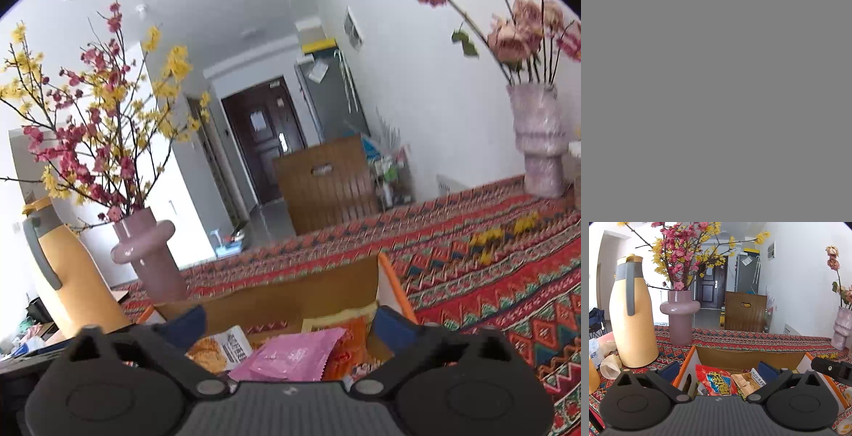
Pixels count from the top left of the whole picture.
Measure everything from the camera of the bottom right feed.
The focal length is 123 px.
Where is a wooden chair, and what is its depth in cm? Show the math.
Position in the image: (745, 311)
Edge pixels: (725, 311), (765, 313)
Apparent span = sqrt((765 - 725)**2 + (313 - 311)**2) = 40 px
Real span ~ 38.3 cm
Depth = focal length * real span / apparent span = 123 * 38.3 / 40 = 117.8 cm
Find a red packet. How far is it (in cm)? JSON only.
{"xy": [717, 380], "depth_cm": 19.4}
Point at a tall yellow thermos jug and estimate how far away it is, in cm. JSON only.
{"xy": [631, 321], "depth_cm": 24.6}
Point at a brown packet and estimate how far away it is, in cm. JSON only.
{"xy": [747, 380], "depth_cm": 21.1}
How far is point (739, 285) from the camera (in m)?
2.82
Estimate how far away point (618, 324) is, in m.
0.24
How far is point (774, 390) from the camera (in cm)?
6.5
